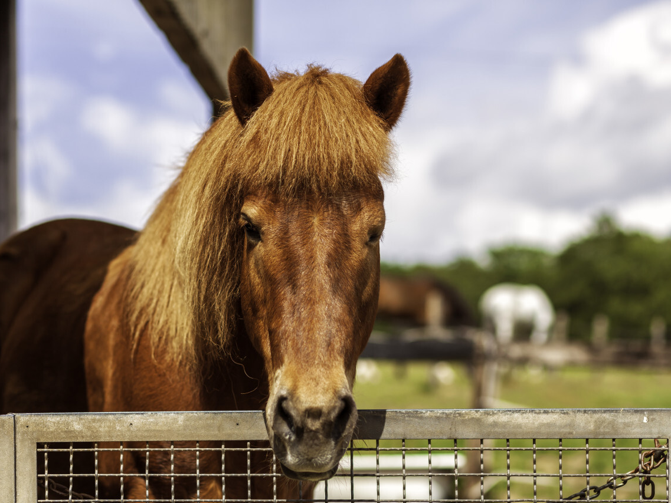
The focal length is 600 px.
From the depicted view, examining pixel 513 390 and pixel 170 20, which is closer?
pixel 170 20

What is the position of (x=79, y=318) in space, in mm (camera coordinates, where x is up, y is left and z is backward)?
(-299, 1145, -2693)

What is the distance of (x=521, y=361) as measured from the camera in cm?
1191

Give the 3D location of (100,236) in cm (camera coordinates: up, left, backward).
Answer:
(8, 132, -338)

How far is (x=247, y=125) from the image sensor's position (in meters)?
1.82

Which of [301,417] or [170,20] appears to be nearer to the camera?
[301,417]

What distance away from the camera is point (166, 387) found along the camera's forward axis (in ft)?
6.79

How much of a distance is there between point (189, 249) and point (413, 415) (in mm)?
915

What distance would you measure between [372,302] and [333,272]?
0.27 m

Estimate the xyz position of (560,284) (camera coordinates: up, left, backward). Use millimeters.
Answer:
(-1728, -11807, -31355)

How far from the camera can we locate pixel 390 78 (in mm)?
1960

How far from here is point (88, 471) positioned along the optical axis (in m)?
2.39

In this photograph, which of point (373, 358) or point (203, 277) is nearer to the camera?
point (203, 277)

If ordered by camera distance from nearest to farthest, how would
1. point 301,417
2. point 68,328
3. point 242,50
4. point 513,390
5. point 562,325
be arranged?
1. point 301,417
2. point 242,50
3. point 68,328
4. point 513,390
5. point 562,325

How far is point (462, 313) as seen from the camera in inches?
710

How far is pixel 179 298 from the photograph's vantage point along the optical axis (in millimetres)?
2094

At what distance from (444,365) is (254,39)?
12937 millimetres

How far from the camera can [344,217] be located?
1674 mm

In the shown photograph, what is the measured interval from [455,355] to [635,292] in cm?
2646

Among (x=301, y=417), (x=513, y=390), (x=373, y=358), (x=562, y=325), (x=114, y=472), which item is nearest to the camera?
(x=301, y=417)

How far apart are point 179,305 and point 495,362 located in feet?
16.7

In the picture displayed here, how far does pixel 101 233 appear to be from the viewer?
3.43 m

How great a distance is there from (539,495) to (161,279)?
4482 millimetres
